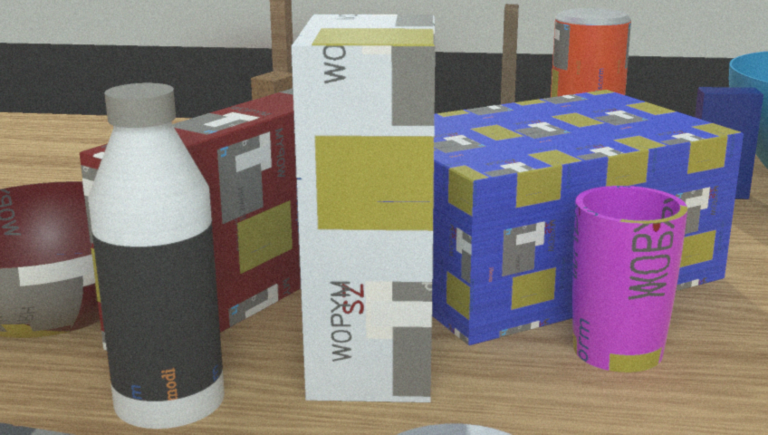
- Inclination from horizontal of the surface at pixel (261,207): 90 degrees
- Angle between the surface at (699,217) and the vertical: 0 degrees
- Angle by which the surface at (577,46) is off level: 90 degrees
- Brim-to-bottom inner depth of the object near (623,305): 81 mm
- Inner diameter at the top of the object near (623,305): 49 mm
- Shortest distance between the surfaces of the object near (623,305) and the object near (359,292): 75 mm
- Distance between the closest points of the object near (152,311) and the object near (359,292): 42 mm
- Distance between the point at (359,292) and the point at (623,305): 138 mm
